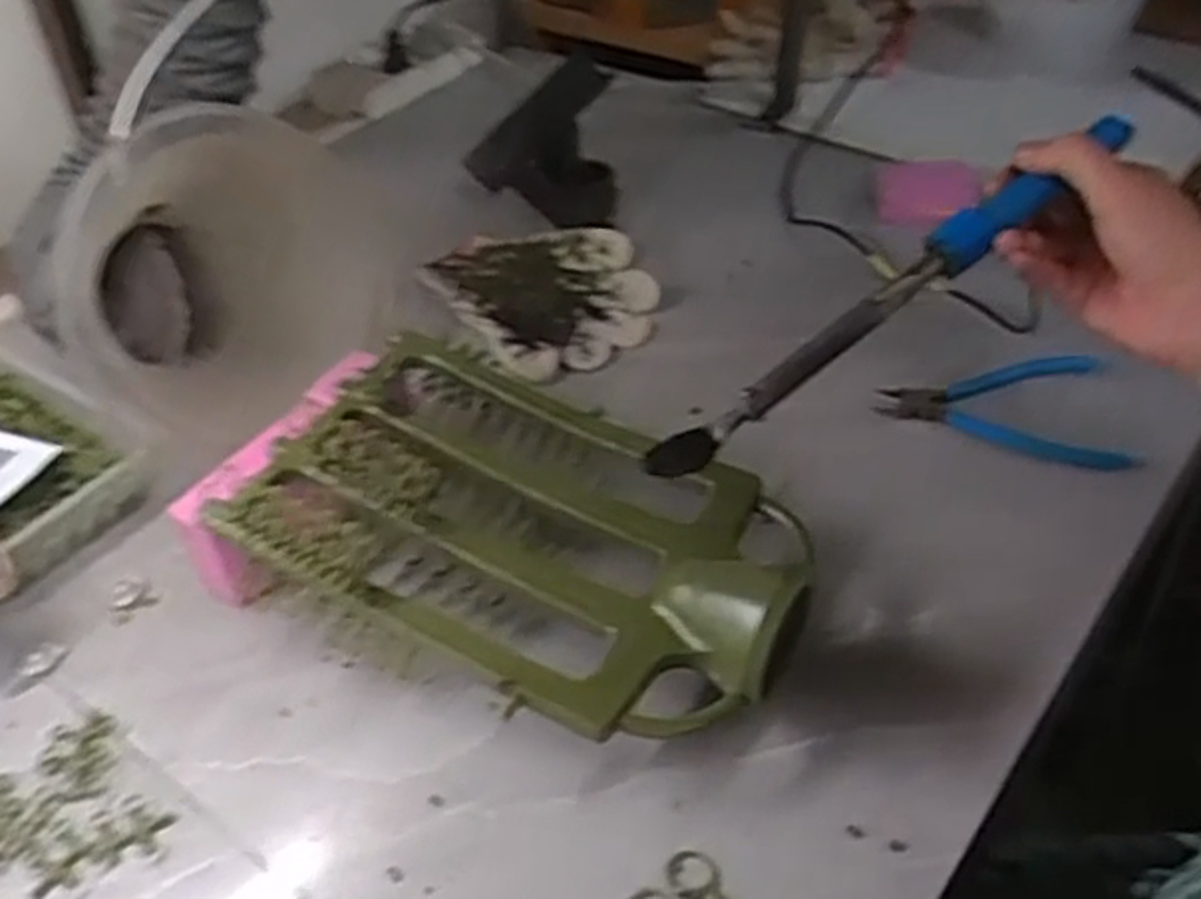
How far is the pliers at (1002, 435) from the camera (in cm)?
71.5
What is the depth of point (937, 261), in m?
0.529
